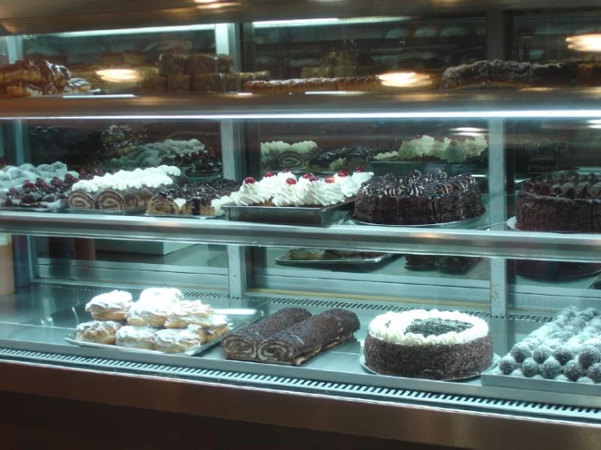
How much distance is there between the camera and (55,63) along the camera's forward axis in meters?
3.72

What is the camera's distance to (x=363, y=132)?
342 centimetres

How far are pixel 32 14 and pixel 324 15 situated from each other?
3.97ft

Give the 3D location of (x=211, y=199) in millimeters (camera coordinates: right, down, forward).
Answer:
(-375, -107, 3350)

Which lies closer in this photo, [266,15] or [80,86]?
[266,15]

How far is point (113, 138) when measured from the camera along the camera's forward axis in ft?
13.1

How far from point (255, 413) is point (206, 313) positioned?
63 centimetres

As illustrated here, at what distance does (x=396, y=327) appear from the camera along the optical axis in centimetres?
288

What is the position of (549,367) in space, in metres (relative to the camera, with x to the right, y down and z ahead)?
(0.81, 0.46, 2.59)

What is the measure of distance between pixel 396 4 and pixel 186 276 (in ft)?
6.26

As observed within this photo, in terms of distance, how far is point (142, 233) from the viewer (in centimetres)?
314

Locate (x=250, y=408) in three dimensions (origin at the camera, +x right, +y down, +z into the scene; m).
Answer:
(-0.17, 0.64, 2.79)

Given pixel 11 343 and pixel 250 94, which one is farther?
pixel 11 343

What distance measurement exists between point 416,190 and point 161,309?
1191 mm

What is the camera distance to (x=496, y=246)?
261cm

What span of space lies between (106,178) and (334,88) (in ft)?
4.48

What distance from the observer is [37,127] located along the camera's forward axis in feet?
13.9

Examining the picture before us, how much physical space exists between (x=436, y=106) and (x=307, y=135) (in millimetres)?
1092

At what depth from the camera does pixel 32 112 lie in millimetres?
3129

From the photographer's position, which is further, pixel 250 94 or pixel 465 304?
pixel 465 304

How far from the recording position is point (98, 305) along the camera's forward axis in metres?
3.48
